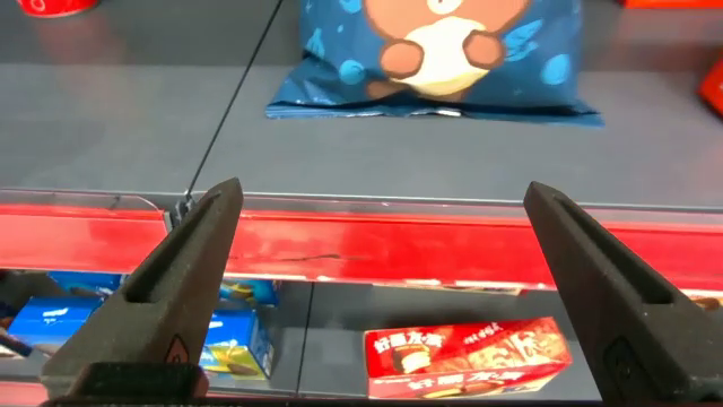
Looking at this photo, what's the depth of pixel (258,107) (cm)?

Its depth is about 25.0 cm.

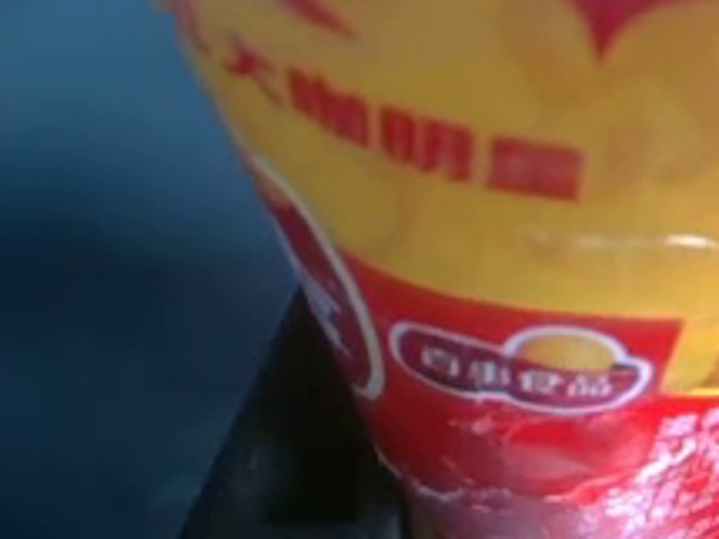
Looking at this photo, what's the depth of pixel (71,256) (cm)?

Its depth is about 30.0 cm.

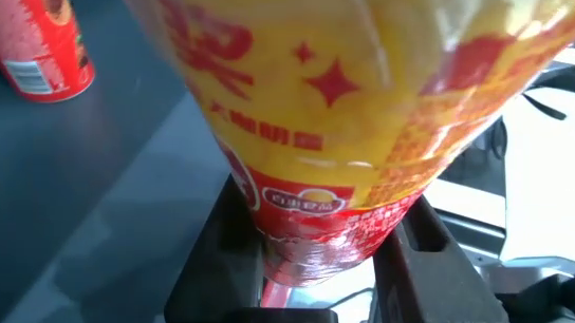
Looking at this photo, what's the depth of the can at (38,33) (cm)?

Its depth is about 25.0 cm.

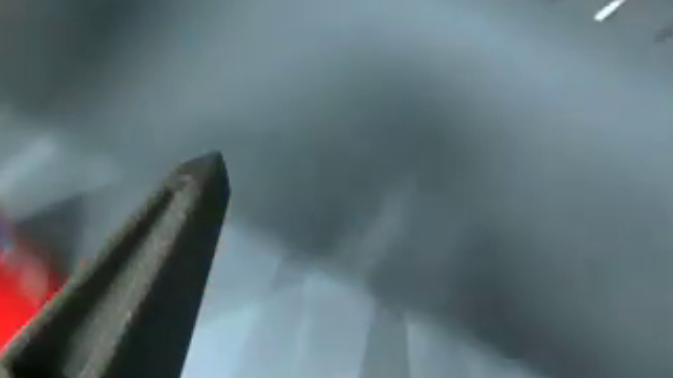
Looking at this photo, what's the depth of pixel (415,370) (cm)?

Its depth is about 22.6 cm.

